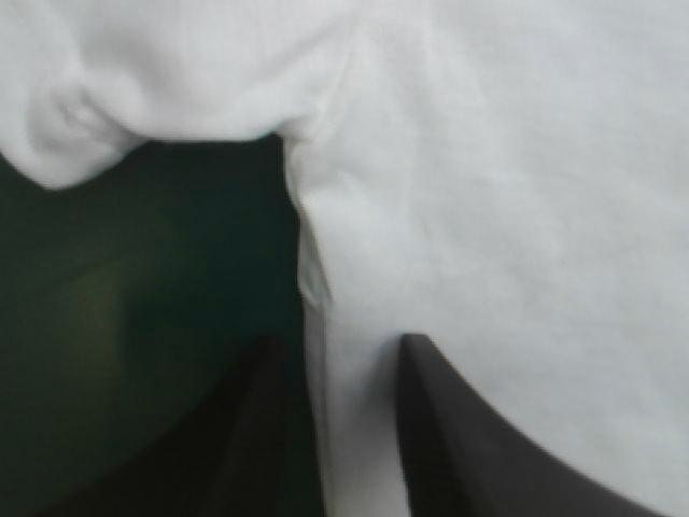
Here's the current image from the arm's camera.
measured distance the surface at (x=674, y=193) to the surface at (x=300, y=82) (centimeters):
8.6
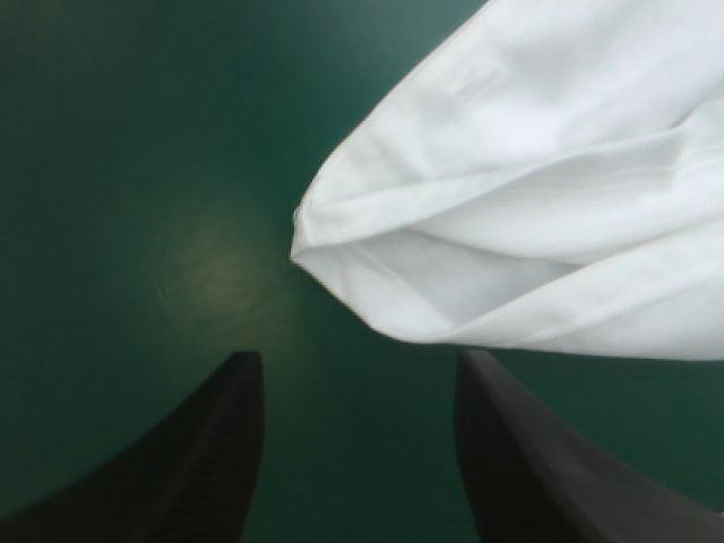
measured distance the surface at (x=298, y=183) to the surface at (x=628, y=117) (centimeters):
11.2
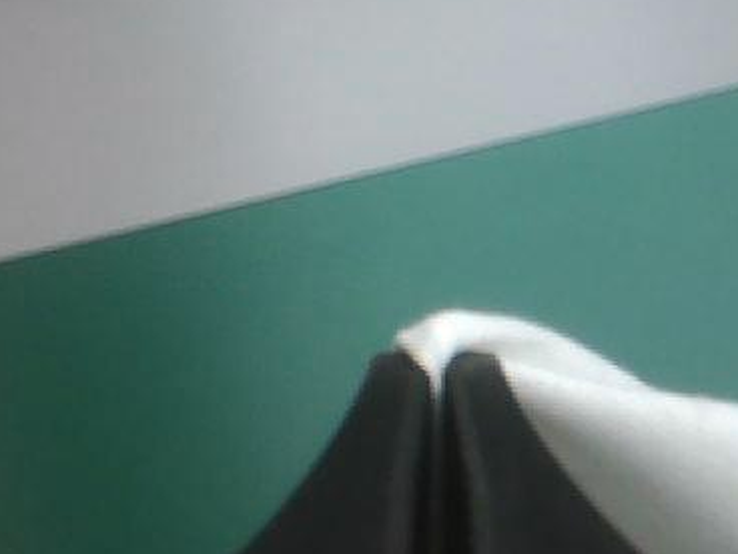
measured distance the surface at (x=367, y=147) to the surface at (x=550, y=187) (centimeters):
113.2
